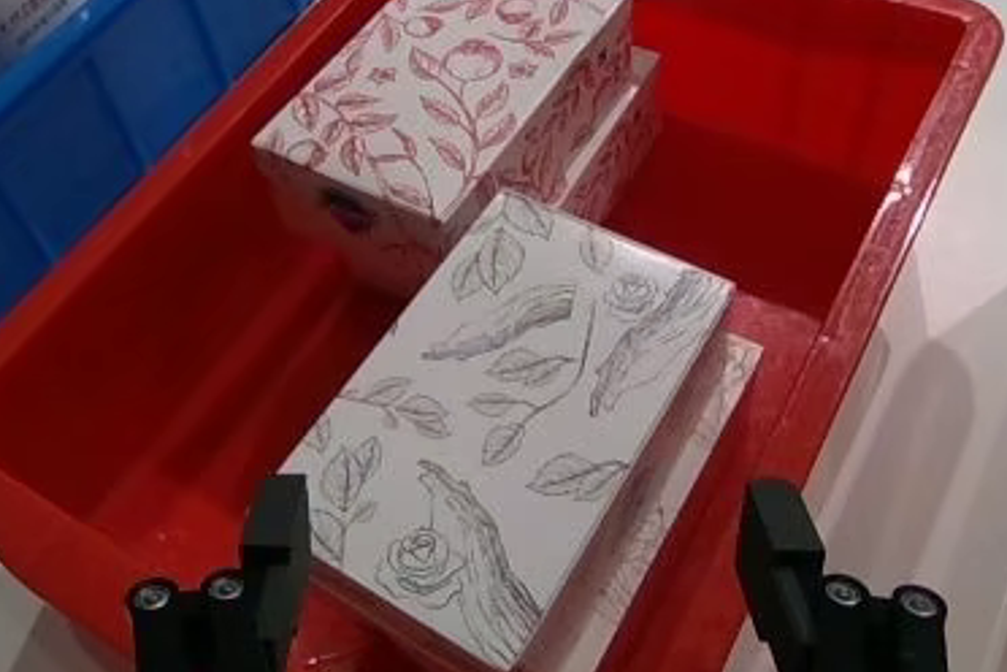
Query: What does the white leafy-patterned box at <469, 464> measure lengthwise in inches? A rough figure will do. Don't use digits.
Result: Four inches
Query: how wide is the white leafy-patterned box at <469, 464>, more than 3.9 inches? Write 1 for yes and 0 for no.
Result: 0
